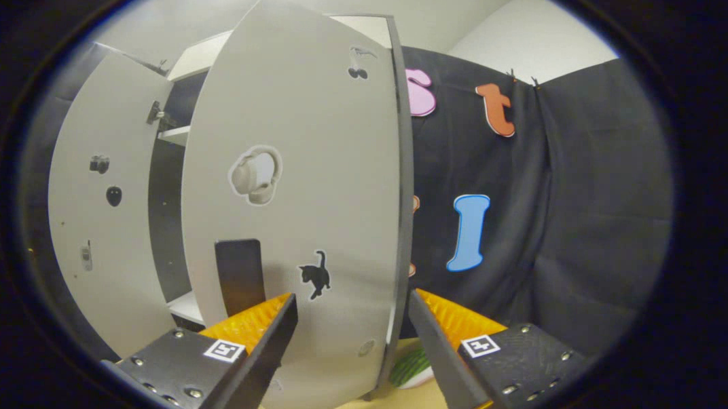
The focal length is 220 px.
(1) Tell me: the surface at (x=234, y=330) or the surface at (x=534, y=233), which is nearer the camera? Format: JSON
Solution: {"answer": "surface at (x=234, y=330)"}
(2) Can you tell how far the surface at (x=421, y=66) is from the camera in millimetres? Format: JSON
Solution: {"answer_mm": 666}
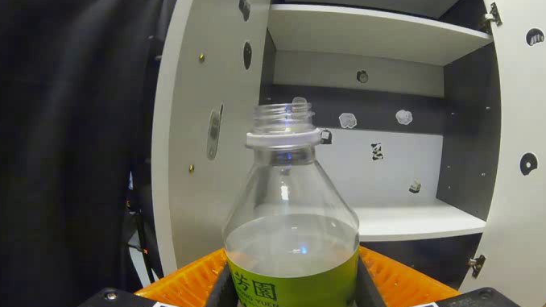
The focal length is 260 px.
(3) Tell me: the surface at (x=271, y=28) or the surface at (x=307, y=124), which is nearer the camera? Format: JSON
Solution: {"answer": "surface at (x=307, y=124)"}
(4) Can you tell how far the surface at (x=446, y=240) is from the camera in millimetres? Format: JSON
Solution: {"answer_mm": 500}
